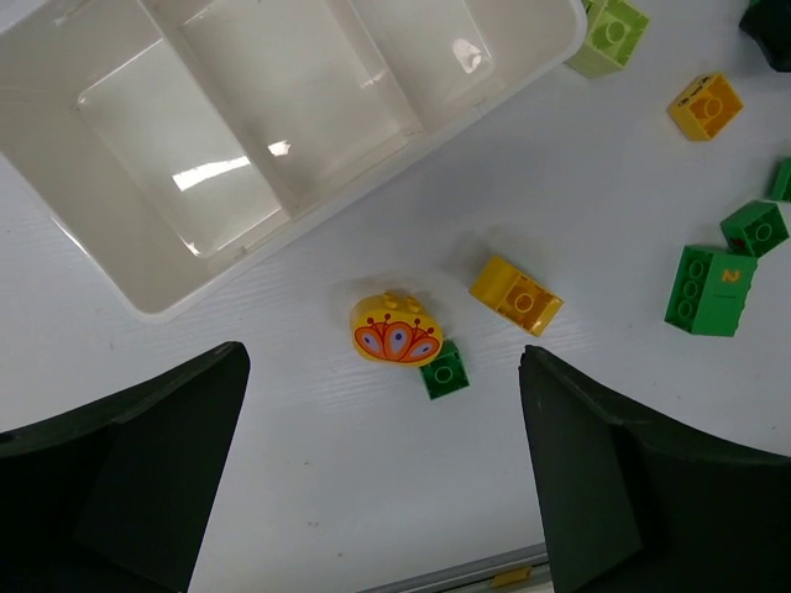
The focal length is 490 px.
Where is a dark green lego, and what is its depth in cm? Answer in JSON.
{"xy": [714, 277], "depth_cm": 35.4}
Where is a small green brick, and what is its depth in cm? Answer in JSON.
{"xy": [754, 229], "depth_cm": 36.0}
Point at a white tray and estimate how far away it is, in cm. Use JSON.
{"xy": [188, 135], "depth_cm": 30.3}
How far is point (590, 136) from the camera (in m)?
0.342
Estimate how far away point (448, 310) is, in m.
0.365
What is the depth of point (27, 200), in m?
0.303
